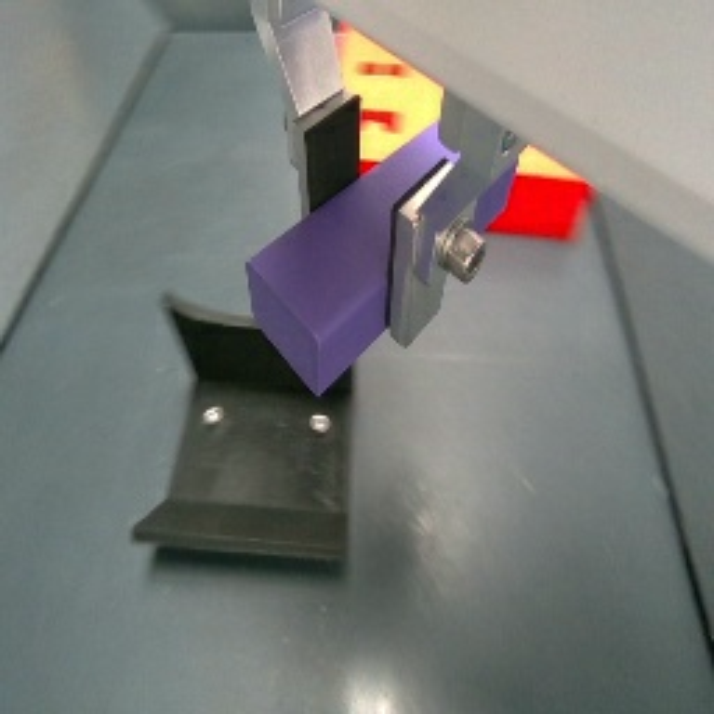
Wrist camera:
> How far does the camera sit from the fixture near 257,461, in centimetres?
29.2 centimetres
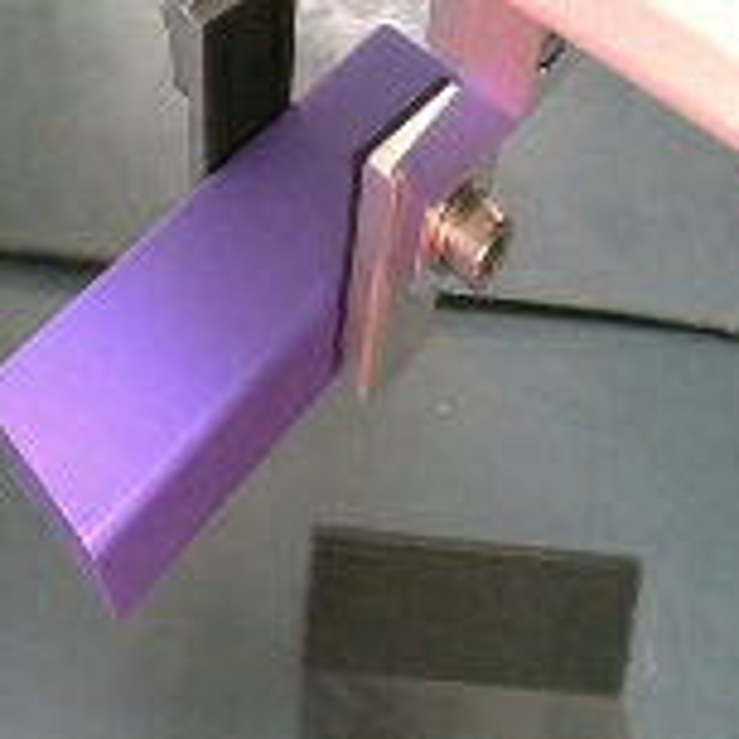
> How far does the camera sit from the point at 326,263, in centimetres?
14.9 centimetres
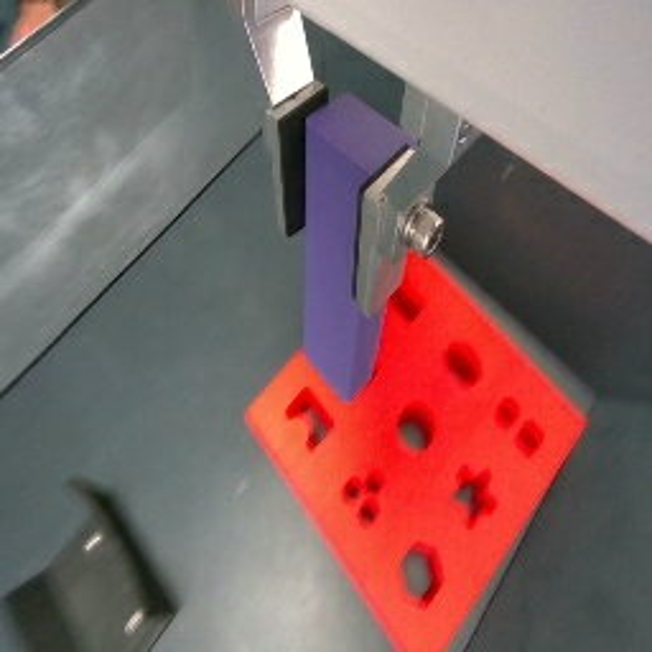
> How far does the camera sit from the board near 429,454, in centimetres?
36.6 centimetres
